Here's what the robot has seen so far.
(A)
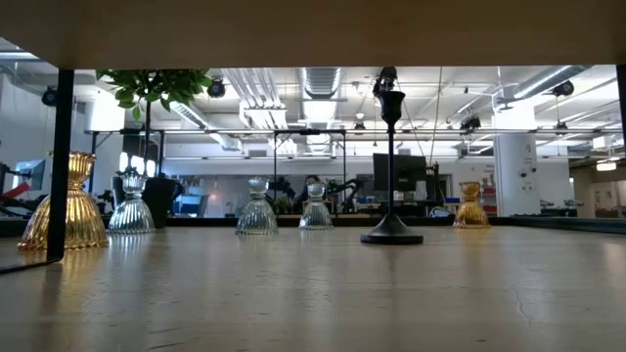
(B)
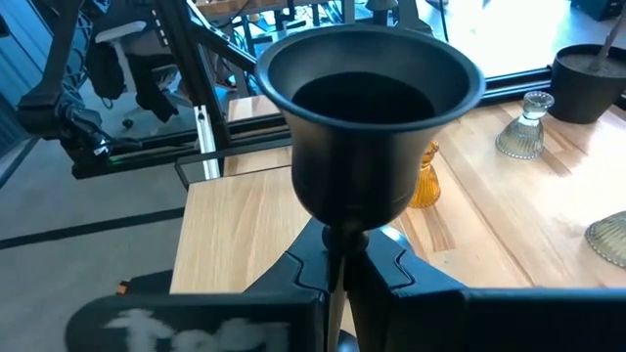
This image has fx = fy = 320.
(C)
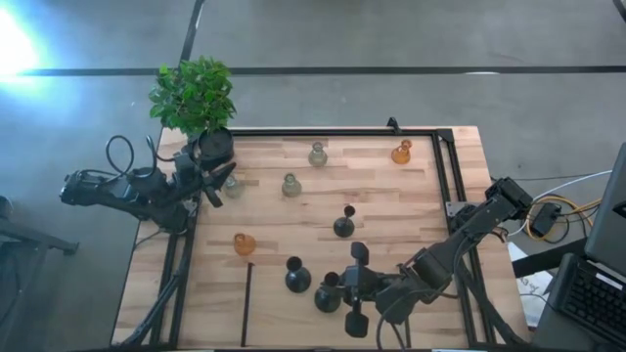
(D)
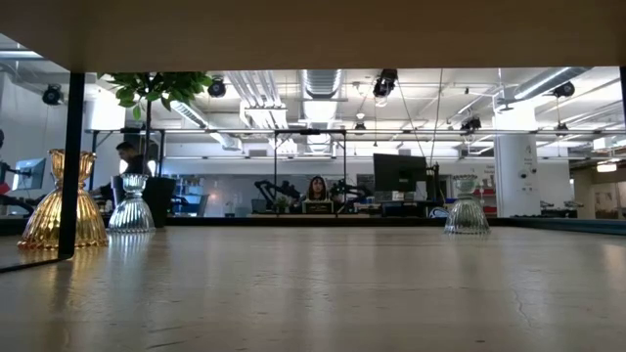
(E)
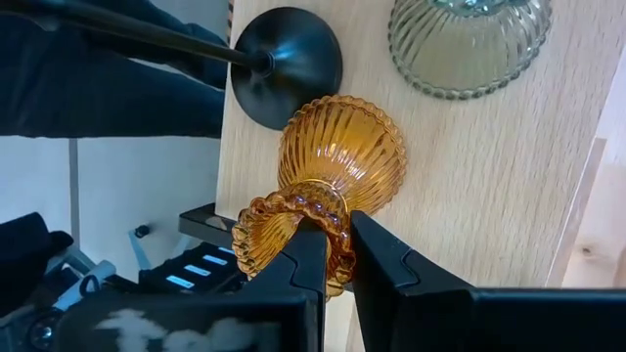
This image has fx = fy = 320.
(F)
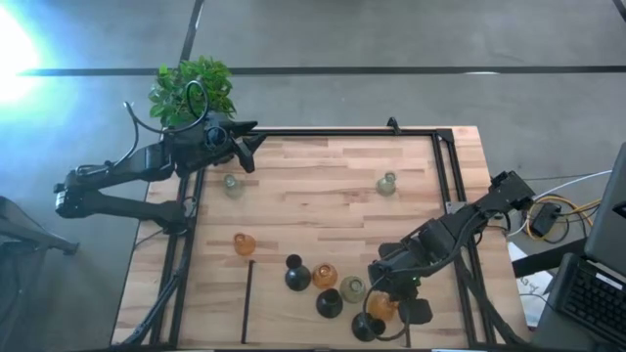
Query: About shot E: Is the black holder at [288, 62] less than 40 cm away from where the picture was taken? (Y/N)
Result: Y
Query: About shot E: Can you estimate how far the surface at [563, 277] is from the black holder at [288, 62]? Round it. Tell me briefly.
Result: Estimated: 30 cm.
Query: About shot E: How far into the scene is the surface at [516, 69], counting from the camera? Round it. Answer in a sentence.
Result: Its depth is about 14 cm.
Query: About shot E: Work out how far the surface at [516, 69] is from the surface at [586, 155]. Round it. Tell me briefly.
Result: About 5 cm, straight-line.
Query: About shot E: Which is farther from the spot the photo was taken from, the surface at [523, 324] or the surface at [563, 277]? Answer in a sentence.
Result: The surface at [563, 277], it's more distant.
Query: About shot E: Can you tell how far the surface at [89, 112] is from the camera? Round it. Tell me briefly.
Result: Estimated at 54 cm.
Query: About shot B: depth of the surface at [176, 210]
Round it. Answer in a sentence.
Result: It's 159 cm away.
